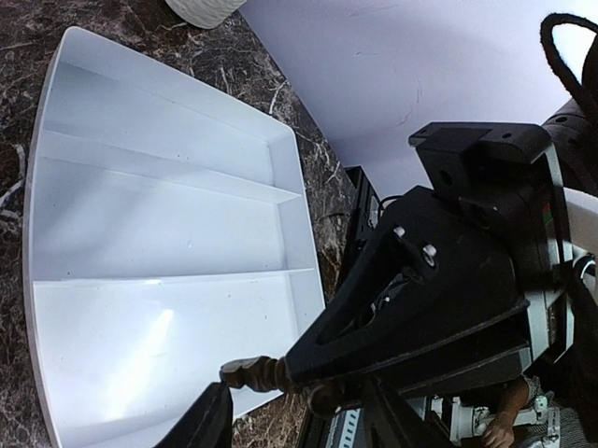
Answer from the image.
Q1. How much distance separates the camera from point column 147, row 100? Tell me briefly.
A1. Point column 147, row 100 sits about 23.5cm away.

Q2. From where this photo was taken, how far away is point column 396, row 406? Tell me briefly.
A2. About 7.1cm from the camera.

Q3. Report the point-to-point distance between point column 396, row 406 and point column 340, row 123. Tell me briefly.
A3. Somewhere around 57.0cm.

